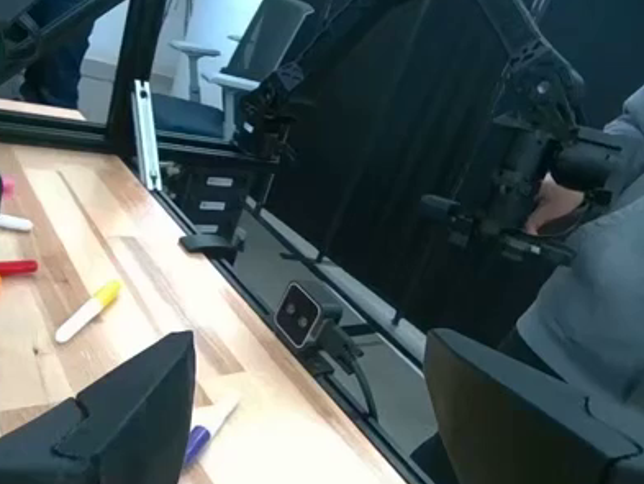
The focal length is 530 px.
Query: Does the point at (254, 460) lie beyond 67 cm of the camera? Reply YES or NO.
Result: NO
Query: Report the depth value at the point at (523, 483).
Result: Roughly 7.7 cm
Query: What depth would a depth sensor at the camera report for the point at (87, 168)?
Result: Roughly 64.0 cm
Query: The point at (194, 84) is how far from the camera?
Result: Roughly 254.6 cm
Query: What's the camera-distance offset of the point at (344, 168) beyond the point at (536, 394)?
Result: Roughly 251.0 cm
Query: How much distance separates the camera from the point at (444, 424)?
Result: Roughly 10.0 cm
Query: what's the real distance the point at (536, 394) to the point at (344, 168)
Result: Roughly 253.8 cm
